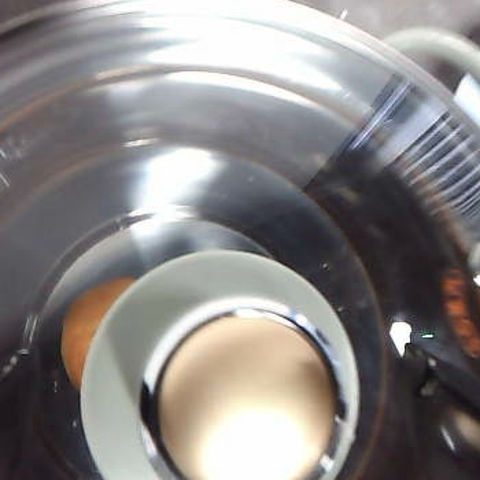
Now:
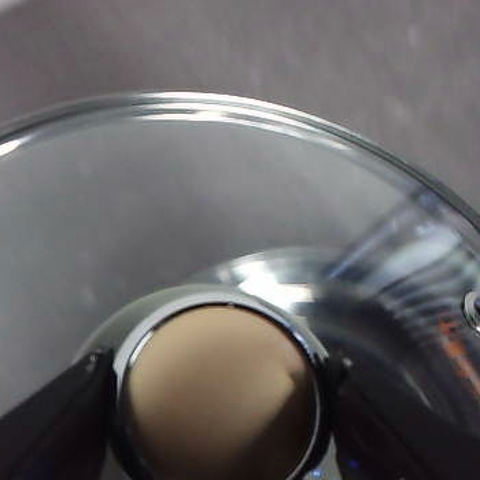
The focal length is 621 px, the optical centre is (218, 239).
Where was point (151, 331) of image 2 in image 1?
moved
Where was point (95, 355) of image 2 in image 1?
on the gripper
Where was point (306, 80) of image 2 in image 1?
out of view
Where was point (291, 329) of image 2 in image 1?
moved
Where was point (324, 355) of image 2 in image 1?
on the gripper
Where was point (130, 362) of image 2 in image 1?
moved
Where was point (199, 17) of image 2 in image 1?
out of view
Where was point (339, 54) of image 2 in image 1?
out of view
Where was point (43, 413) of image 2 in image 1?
on the gripper
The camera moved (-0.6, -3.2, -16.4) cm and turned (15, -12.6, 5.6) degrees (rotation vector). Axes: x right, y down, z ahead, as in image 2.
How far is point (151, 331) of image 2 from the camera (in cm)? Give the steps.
In image 1: it moved, so can't triangulate
Depth ≈ 11.9 cm
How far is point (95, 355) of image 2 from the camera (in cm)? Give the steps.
In image 1: it moves with the camera, so can't triangulate
Depth ≈ 12.4 cm
